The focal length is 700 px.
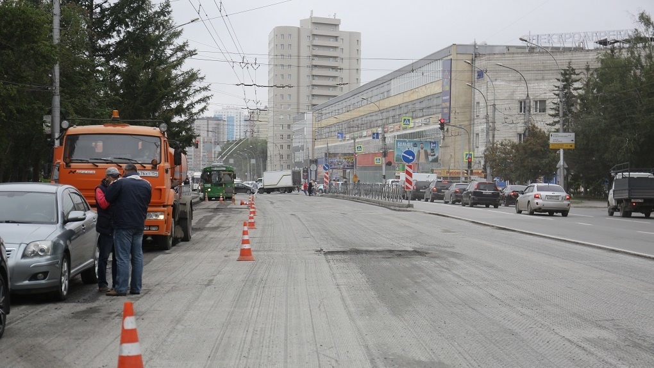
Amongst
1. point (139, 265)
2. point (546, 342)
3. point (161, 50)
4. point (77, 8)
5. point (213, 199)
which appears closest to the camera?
point (546, 342)

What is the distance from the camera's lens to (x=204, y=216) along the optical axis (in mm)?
31031

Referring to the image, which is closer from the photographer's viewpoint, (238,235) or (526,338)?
(526,338)

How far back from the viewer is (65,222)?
921 cm

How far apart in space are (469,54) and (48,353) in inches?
2962

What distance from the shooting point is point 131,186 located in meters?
9.32

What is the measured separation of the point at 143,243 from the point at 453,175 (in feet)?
205

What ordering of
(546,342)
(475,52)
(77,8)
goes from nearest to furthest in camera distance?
(546,342)
(77,8)
(475,52)

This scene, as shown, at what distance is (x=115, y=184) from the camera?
30.5ft

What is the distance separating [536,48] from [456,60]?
29.3ft

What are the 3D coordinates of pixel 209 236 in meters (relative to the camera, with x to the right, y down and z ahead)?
(-3.27, 1.48, 19.61)

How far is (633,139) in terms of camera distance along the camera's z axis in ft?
161

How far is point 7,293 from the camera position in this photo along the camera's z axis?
22.3ft

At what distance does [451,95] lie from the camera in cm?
7725

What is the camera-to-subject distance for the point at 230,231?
71.8 ft

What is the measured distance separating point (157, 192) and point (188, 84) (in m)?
25.7

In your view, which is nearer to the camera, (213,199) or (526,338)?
(526,338)

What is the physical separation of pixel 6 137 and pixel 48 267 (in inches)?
658

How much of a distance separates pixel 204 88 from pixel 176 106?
295 centimetres

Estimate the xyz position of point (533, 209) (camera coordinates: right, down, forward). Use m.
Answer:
(9.41, 1.19, 32.09)

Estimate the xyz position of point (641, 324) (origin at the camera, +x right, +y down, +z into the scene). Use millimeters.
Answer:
(3286, 1471, 7344)

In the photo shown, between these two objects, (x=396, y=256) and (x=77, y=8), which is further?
(x=77, y=8)

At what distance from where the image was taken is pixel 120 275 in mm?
9336
